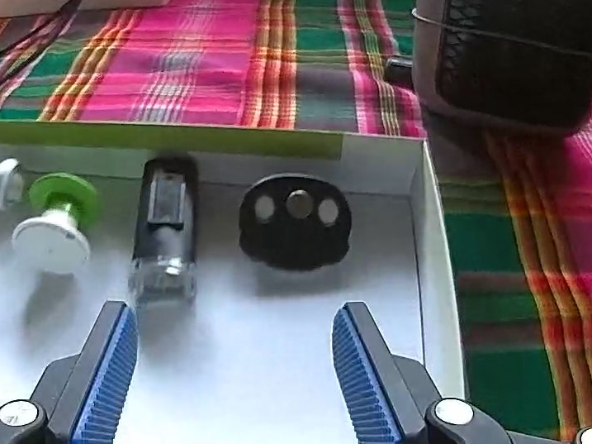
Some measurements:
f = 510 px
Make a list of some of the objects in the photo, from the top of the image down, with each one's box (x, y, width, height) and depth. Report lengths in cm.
black cylindrical device: [130, 155, 68, 151]; 19.0 cm
green white plastic object: [12, 173, 88, 102]; 19.8 cm
black oval object: [239, 174, 113, 97]; 20.7 cm

